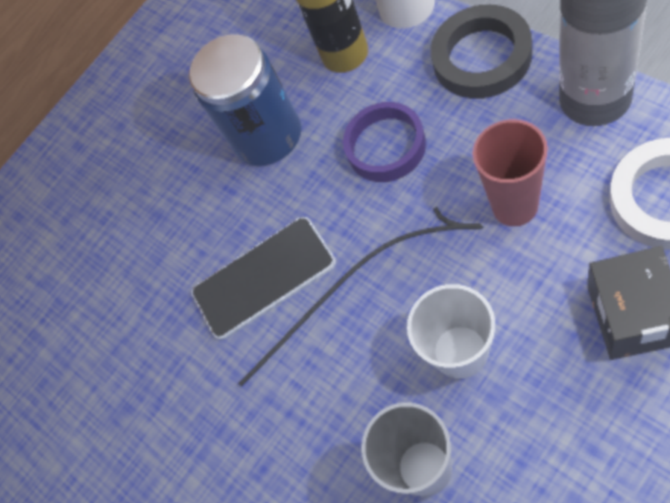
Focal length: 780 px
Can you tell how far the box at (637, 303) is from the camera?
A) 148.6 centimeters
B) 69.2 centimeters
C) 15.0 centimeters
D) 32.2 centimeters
B
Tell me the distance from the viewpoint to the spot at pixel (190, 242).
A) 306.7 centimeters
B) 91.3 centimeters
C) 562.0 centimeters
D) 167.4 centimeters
B
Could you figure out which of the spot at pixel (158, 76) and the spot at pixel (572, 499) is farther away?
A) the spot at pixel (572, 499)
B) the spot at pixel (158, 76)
B
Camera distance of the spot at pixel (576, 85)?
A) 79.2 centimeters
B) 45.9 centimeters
A
